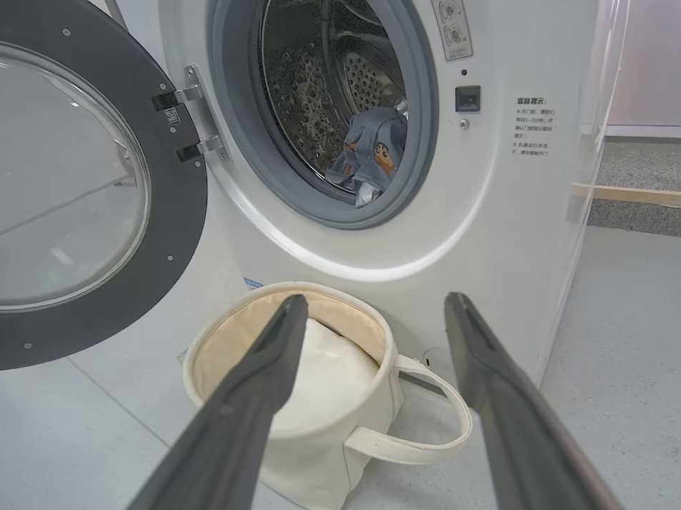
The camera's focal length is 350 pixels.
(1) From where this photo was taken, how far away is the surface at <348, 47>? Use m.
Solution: It's about 0.723 m away.
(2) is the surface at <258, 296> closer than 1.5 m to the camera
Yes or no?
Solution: Yes
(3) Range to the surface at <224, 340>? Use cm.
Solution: I'd estimate 59.7 cm.
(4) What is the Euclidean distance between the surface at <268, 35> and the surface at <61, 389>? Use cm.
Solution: About 88.3 cm apart.
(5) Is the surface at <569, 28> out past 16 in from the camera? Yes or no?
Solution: No
